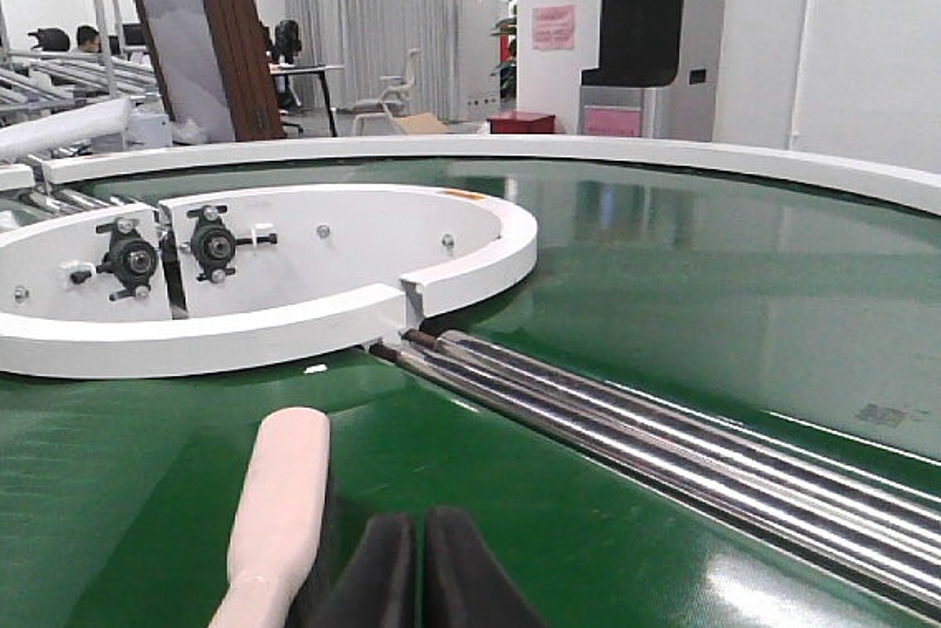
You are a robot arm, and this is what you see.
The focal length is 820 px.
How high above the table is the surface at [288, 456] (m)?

0.055 m

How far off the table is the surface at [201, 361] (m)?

0.017 m

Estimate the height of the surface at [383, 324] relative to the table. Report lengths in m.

0.018 m

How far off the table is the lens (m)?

0.252 m

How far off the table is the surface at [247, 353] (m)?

0.019 m

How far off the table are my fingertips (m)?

0.178 m

